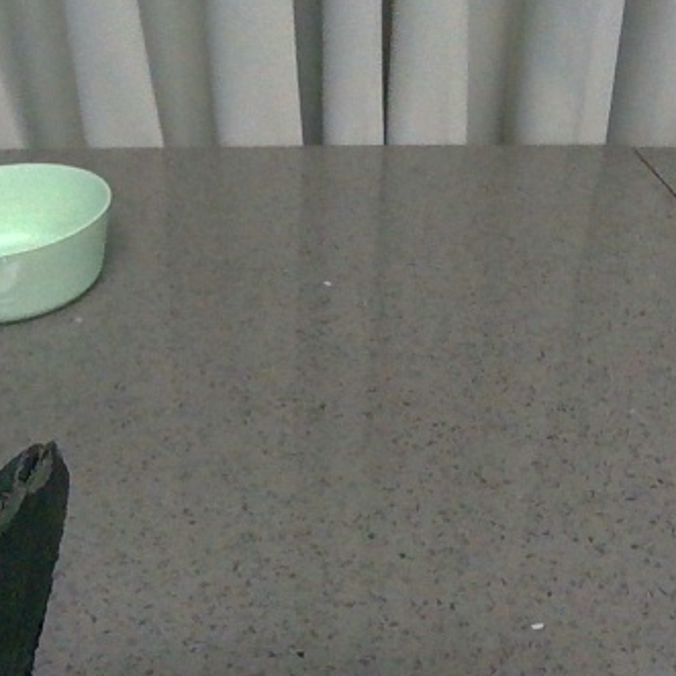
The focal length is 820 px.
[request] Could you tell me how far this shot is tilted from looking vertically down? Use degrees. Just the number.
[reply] 56
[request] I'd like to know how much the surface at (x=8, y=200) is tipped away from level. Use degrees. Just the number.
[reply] 74
